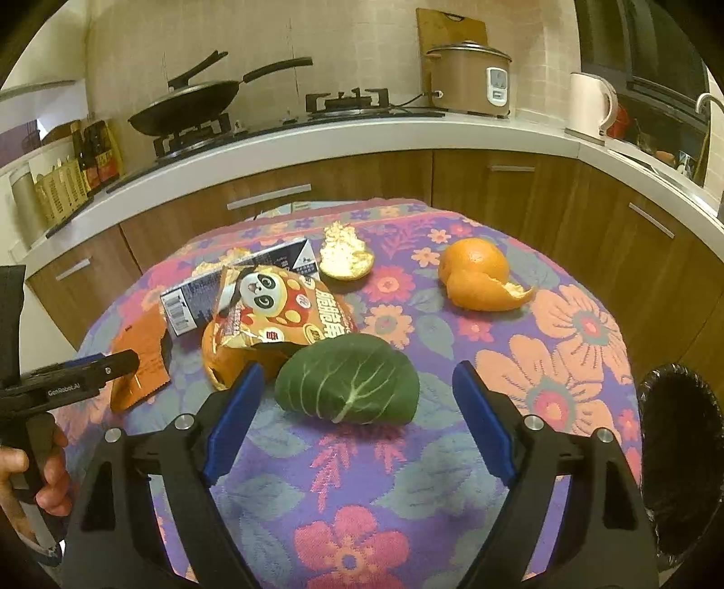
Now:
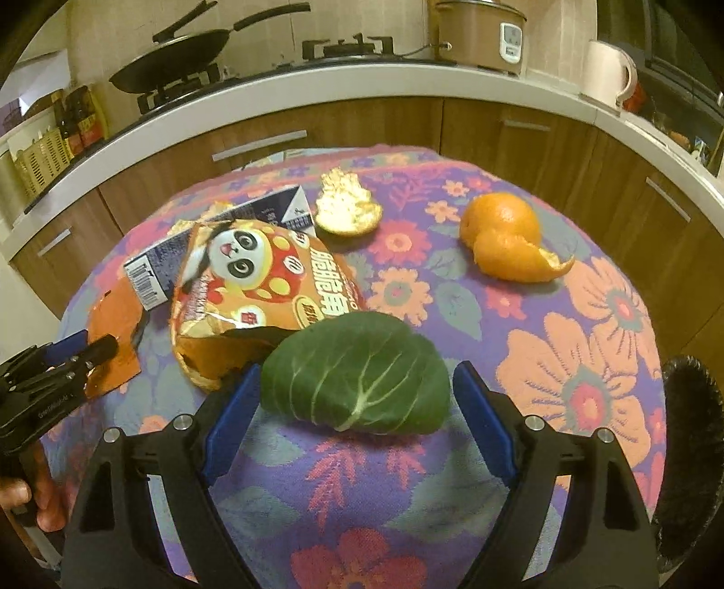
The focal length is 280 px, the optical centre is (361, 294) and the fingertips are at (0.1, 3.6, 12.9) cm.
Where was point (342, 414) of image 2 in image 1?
[339, 404]
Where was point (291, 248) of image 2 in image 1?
[301, 288]
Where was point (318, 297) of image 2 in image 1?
[322, 326]
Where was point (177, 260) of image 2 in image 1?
[207, 295]
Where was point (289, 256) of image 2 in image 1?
[299, 294]
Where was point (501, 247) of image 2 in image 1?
[469, 284]
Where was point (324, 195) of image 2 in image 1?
[327, 246]
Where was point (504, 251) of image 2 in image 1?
[472, 287]
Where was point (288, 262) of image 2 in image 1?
[299, 299]
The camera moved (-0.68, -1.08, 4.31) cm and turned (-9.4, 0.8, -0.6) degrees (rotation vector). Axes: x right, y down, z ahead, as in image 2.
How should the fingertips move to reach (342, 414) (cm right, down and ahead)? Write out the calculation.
Match in image 1: (339, 404)
Lens distortion: small
Without the rotation = (339, 404) rotated by (9.4, -0.8, 0.6) degrees = (335, 354)
Parallax in y = 354 - 414 = -60 px
Pixels from centre = 354 - 294 = 60 px
Depth = (focal length × move down - pixels from centre × move ahead) / parallax = (280 × (-1.08) - 60 × 4.31) / (-60) = (-302.4 - 258.6) / (-60) = -561 / (-60) = 9.3 cm
Right of the camera ≈ -0.7 cm
Down from the camera ≈ 4.3 cm
Offset = (right, down, depth) - fingertips = (-0.7, 4.3, 9.3) - (0.1, 3.6, 12.9) = (-0.8, 0.7, -3.6) cm
Would closing now pinch that exact spot? maybe
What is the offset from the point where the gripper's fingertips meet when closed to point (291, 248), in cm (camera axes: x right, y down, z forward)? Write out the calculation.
Match in image 1: (301, 288)
Lens distortion: small
Without the rotation = (301, 288) rotated by (9.4, -0.8, 0.6) degrees = (296, 241)
Parallax in y = 241 - 248 = -7 px, too small to triangulate
Estimated depth ≈ 14.4 cm
Right of the camera ≈ -3.7 cm
Down from the camera ≈ -2.5 cm
Offset = (right, down, depth) - fingertips = (-3.7, -2.5, 14.4) - (0.1, 3.6, 12.9) = (-3.8, -6.1, 1.5) cm
Would closing now pinch that exact spot? no
